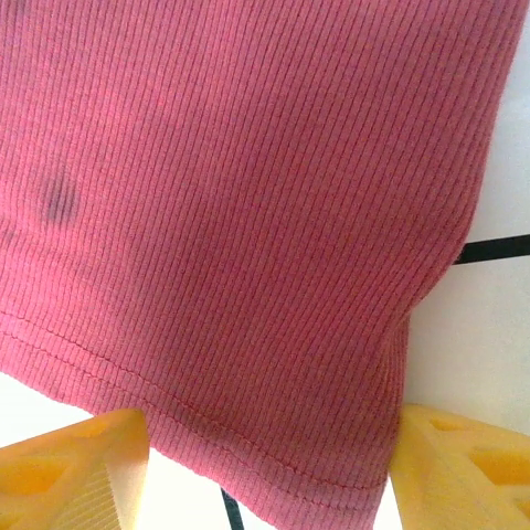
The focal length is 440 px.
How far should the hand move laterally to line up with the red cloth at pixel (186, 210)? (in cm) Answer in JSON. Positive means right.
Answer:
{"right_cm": -1.7}
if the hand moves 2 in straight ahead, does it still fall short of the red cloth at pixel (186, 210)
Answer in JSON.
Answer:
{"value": false}
